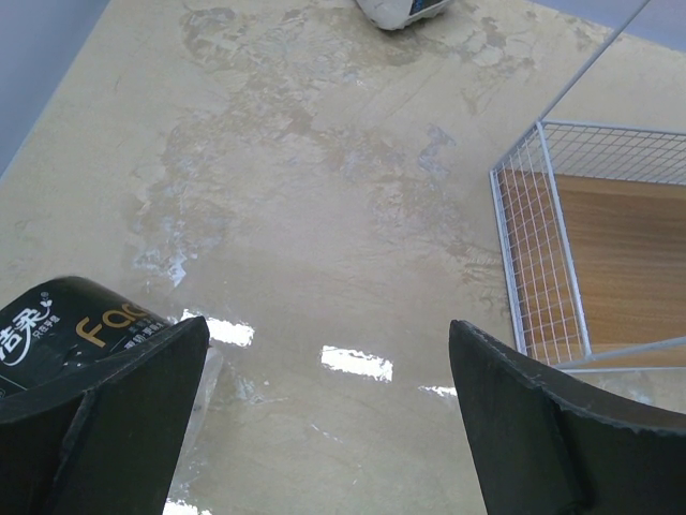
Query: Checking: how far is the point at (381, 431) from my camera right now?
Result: 12.5 inches.
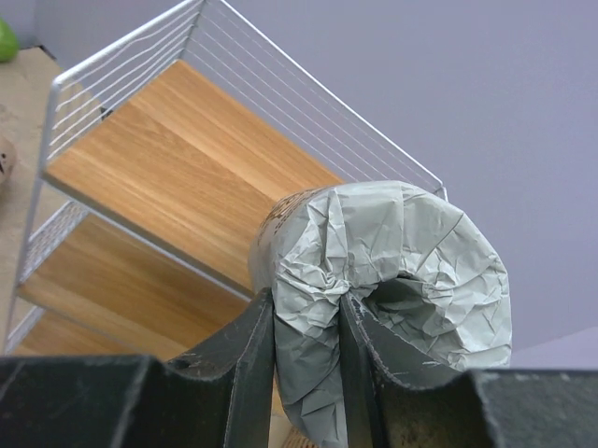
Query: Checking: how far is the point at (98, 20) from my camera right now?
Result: 27.3 inches.
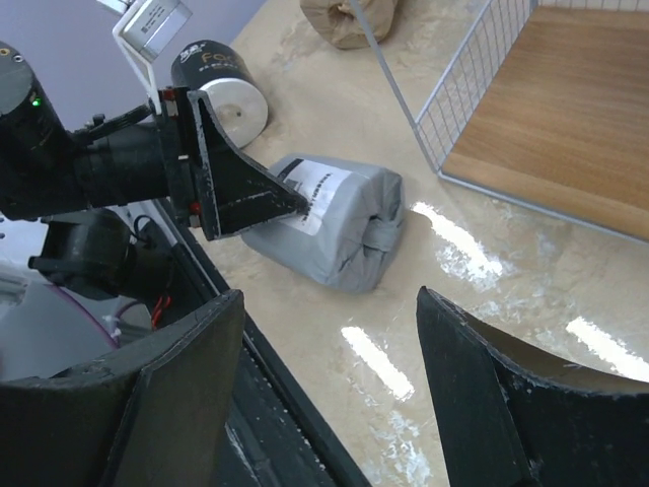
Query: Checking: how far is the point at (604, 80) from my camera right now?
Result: 12.9 inches.
